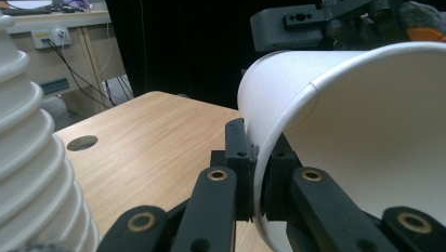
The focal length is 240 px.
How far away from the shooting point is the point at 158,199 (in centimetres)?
30.0

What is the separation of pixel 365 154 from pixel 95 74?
1674mm

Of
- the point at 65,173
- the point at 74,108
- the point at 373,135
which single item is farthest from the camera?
the point at 74,108

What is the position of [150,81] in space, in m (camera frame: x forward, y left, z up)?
(1.487, 0.461, 0.281)

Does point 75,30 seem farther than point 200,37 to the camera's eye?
Yes

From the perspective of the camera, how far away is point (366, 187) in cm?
15.3

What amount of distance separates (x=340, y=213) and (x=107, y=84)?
1.886 meters

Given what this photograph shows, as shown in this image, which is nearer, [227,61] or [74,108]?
[227,61]

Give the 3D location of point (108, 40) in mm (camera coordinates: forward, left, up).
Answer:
(1515, 737, 553)

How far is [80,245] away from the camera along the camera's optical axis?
0.358 feet

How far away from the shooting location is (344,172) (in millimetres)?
165

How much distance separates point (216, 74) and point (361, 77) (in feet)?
3.926

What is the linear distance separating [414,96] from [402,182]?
0.178ft

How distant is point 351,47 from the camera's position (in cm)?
15.1

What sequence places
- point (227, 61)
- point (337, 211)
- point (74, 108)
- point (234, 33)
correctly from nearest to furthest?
point (337, 211), point (234, 33), point (227, 61), point (74, 108)

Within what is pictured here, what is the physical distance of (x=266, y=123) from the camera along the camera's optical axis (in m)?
0.085

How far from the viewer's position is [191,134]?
1.433 ft

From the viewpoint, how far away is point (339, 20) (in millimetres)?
141

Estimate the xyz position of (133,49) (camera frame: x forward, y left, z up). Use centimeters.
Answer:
(138.4, 52.6, 45.3)

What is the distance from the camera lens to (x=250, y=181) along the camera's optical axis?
0.082 m

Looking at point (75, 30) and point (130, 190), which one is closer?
point (130, 190)

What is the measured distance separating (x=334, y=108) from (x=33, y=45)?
1551 millimetres

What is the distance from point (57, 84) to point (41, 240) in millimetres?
1584
